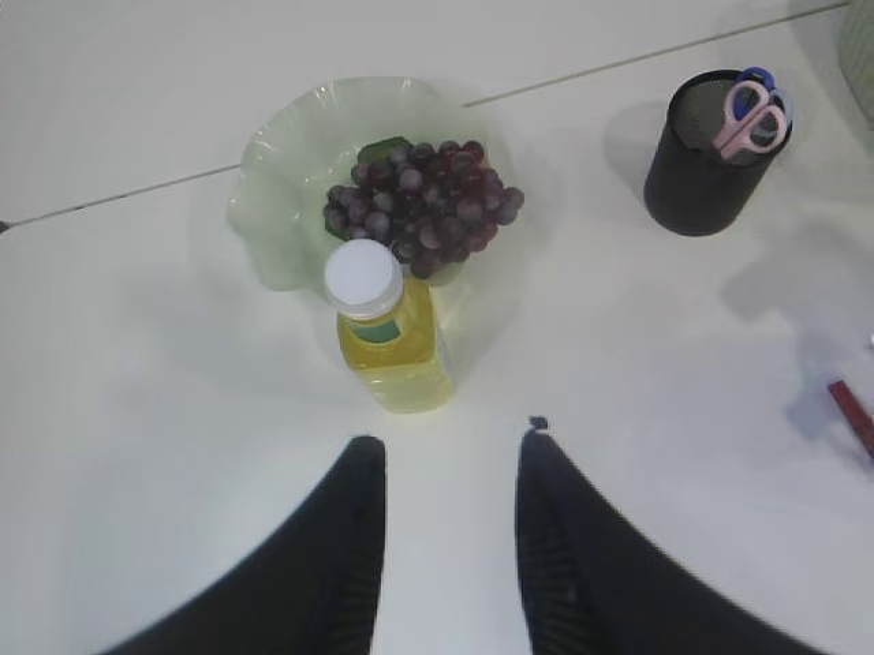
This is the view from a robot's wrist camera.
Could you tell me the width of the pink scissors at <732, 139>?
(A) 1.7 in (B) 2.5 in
(A)
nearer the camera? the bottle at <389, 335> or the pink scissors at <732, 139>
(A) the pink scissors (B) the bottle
(B)
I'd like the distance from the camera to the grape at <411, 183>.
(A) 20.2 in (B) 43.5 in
(A)
